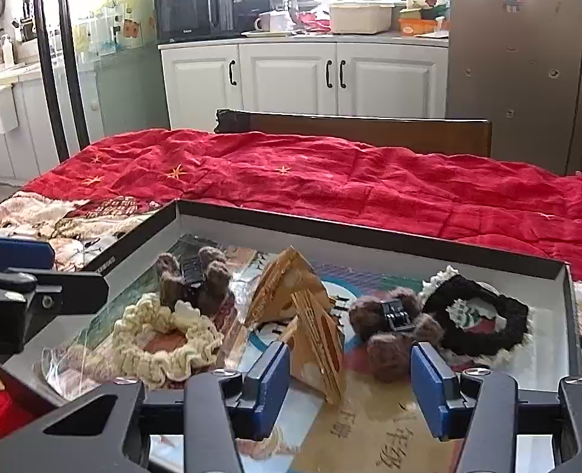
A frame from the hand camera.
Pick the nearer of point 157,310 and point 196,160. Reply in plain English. That would be point 157,310.
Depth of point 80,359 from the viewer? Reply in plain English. The depth is 27.1 centimeters.
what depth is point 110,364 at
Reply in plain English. 26.8 centimeters, roughly.
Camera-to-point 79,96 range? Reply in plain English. Looks like 174.4 centimeters.
